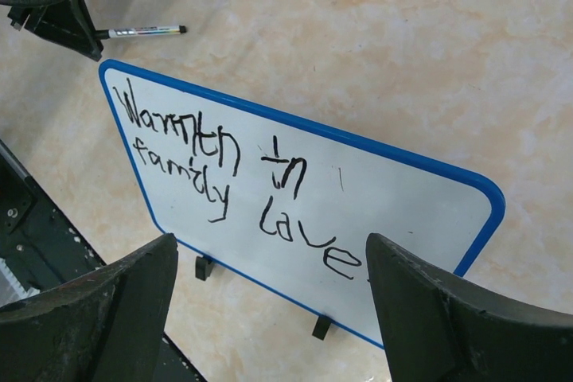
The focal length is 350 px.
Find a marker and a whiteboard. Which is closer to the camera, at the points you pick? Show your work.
Marker: pixel (151, 31), depth ≈ 45.9 cm
Whiteboard: pixel (270, 189), depth ≈ 25.4 cm
Comparison: 25.4 < 45.9
Closer to the camera: whiteboard
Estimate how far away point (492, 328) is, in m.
0.061
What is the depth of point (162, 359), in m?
0.410
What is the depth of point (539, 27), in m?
0.331
